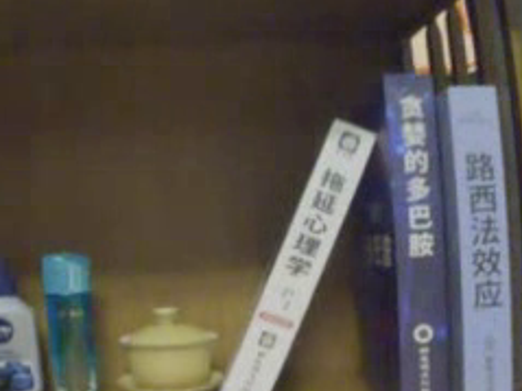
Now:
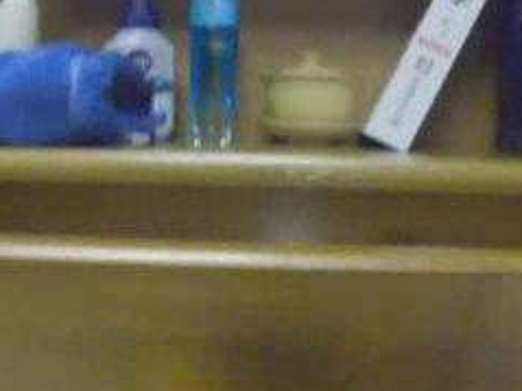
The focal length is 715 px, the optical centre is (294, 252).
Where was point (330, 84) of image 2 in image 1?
[185, 349]
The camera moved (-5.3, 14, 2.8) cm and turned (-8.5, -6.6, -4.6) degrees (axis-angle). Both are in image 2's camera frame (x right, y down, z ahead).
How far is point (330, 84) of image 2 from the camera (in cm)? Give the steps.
Same point in image 1: (185, 349)
Lens distortion: too large to triangulate
Depth ≈ 53.1 cm
